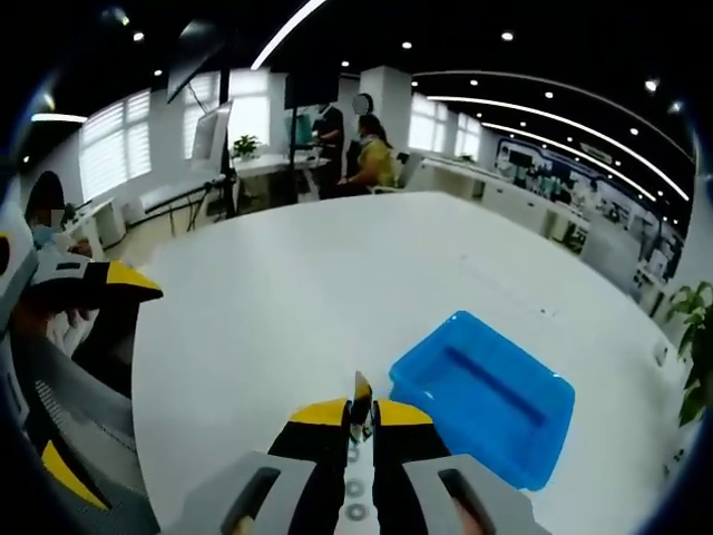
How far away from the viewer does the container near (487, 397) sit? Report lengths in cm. 20.2
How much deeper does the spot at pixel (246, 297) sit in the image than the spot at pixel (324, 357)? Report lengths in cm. 6.9
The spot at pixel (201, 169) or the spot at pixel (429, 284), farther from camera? spot at pixel (201, 169)
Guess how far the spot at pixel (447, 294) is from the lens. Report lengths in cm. 35.3
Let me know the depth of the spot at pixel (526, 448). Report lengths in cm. 14.5
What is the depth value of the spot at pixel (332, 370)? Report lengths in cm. 23.0
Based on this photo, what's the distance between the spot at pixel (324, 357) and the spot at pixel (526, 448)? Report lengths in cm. 24.1
